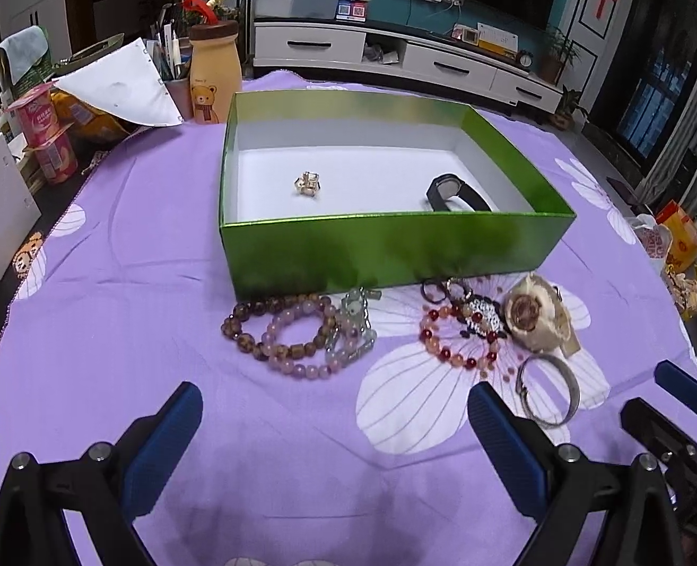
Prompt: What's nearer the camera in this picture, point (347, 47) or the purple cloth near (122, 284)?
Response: purple cloth near (122, 284)

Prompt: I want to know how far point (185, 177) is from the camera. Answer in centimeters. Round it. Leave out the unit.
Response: 29

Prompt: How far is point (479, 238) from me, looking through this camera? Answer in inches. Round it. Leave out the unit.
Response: 9

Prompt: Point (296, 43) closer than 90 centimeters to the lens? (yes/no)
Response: no

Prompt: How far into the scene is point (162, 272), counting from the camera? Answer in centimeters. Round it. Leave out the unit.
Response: 22

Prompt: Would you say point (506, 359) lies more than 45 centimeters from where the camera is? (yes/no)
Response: no

